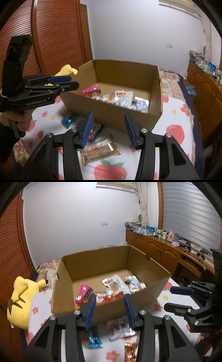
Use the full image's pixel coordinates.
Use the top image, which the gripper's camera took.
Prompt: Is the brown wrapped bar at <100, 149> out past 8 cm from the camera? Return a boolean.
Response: True

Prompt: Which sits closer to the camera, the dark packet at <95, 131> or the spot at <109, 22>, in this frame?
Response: dark packet at <95, 131>

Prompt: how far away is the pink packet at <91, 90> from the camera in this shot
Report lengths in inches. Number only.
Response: 13.3

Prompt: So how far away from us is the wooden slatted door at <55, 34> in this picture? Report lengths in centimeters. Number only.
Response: 65.2

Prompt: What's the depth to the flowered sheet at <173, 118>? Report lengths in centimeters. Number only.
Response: 22.7

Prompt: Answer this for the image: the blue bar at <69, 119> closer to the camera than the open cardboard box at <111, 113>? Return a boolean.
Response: False

